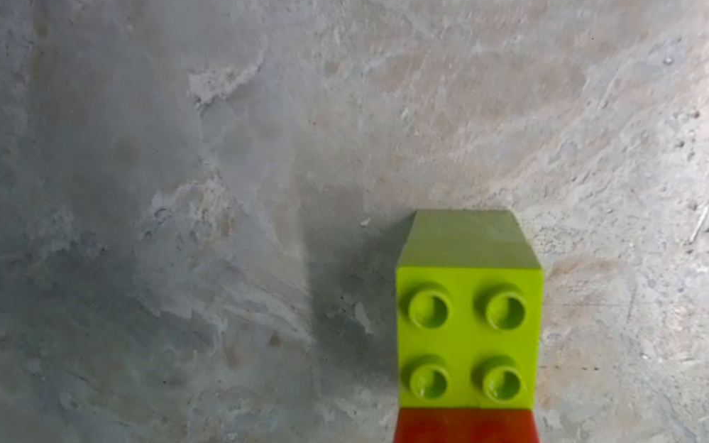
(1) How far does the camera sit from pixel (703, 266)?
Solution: 13.8 cm
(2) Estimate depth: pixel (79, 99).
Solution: 17.0 cm
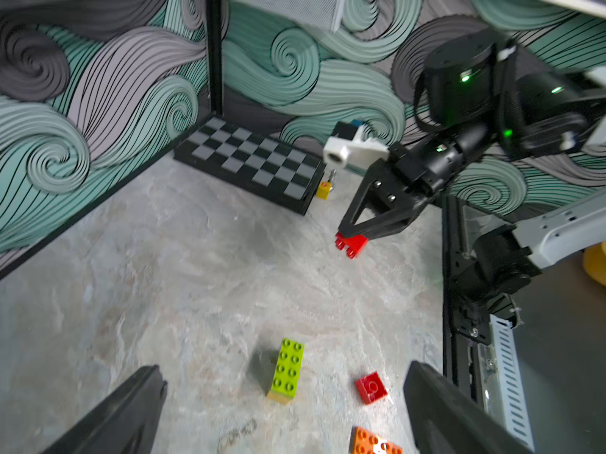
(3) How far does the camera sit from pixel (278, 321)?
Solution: 43.2 cm
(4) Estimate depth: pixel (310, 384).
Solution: 38.4 cm
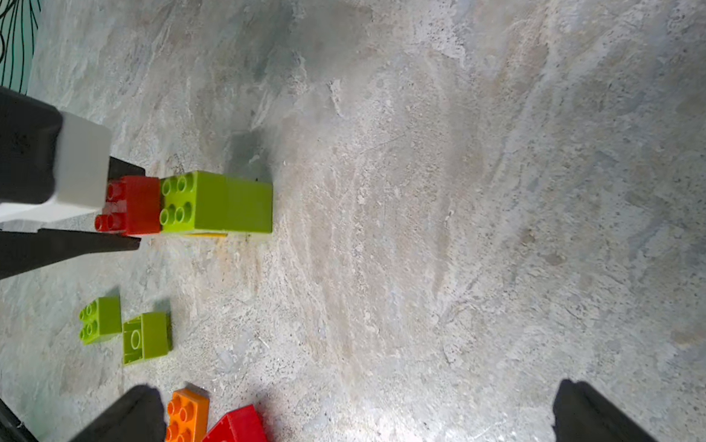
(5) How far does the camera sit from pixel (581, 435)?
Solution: 9.3 cm
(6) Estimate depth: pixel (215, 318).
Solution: 29.4 cm
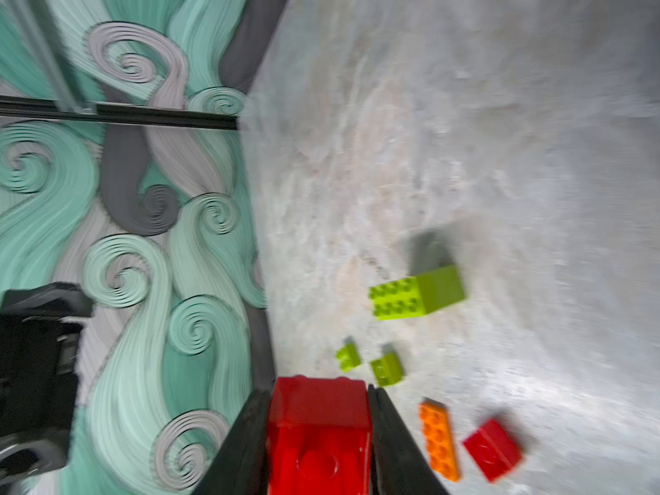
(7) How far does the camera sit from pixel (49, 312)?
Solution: 24.8 cm
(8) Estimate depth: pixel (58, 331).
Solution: 25.3 cm
